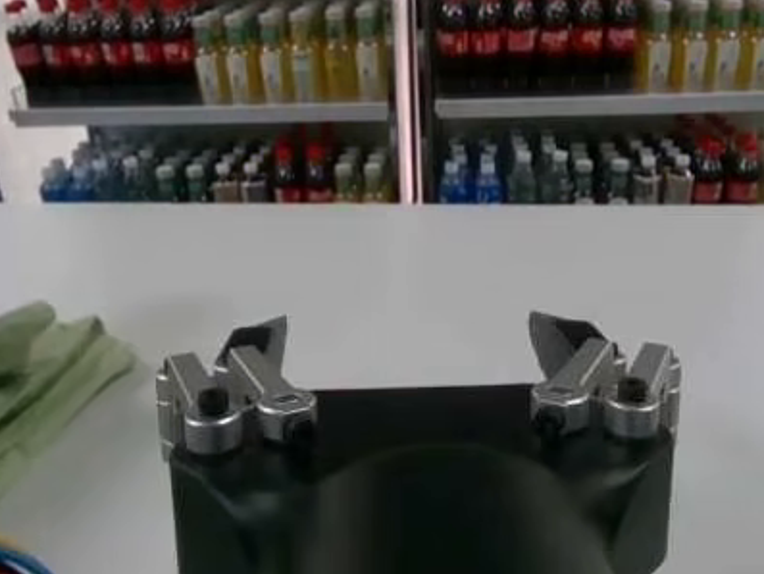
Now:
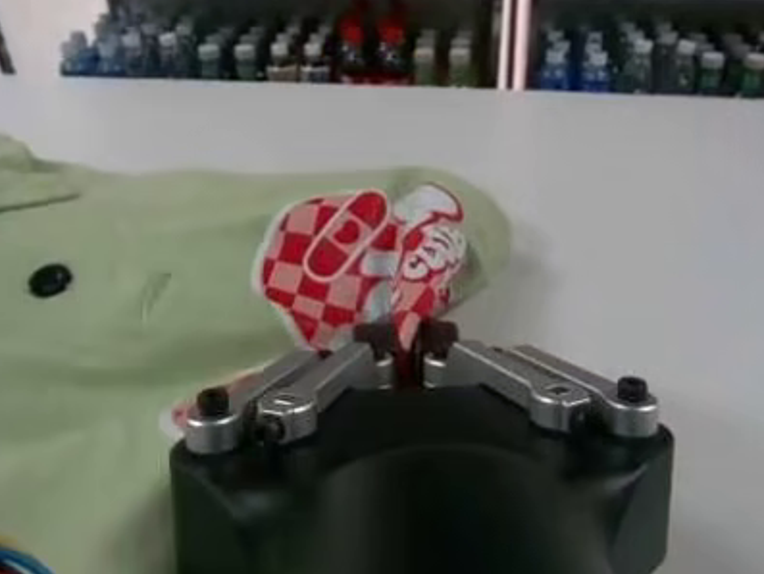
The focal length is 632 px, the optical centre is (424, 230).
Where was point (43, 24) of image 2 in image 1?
[28, 153]
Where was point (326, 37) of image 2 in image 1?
[263, 157]
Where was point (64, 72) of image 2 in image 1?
[43, 192]
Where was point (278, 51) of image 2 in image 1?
[221, 169]
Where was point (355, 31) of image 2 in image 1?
[286, 151]
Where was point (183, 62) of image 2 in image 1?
[143, 181]
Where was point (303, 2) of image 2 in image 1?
[244, 129]
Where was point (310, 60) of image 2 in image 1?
[249, 176]
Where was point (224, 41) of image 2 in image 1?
[179, 162]
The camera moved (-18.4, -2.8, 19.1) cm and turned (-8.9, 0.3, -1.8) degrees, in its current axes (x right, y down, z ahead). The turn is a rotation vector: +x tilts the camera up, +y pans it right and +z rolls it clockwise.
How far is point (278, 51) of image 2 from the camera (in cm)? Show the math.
Same point in image 1: (221, 169)
Lens distortion: small
Without the rotation = (221, 169) rotated by (8.9, -0.3, 1.8) degrees = (215, 61)
Parallax in x = 215 - 278 = -63 px
Pixels from centre = 215 - 424 = -209 px
Depth = (focal length * move right - pixels from centre * move ahead) / parallax = (632 * (-18.4) - (-209) * 19.1) / (-63) = (-11628.8 - (-3991.9)) / (-63) = -7636.9 / (-63) = 121.2 cm
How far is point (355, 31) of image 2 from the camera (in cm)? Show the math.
Same point in image 1: (286, 151)
Lens distortion: small
Without the rotation = (286, 151) rotated by (8.9, -0.3, 1.8) degrees = (282, 44)
Parallax in x = 282 - 355 = -73 px
Pixels from centre = 282 - 424 = -142 px
Depth = (focal length * move right - pixels from centre * move ahead) / parallax = (632 * (-18.4) - (-142) * 19.1) / (-73) = (-11628.8 - (-2712.2)) / (-73) = -8916.6 / (-73) = 122.1 cm
